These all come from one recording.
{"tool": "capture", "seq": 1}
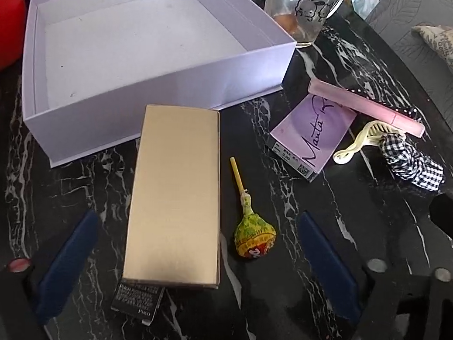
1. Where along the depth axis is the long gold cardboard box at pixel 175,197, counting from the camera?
129 mm
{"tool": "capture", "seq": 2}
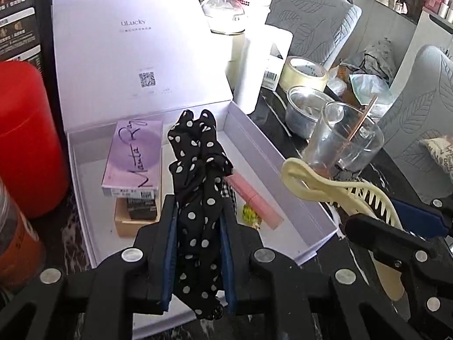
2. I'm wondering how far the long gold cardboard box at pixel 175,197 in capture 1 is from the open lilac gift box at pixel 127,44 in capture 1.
207 mm
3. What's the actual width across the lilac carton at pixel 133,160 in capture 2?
50 mm
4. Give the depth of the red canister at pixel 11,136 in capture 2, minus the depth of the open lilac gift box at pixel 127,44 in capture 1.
-93 mm
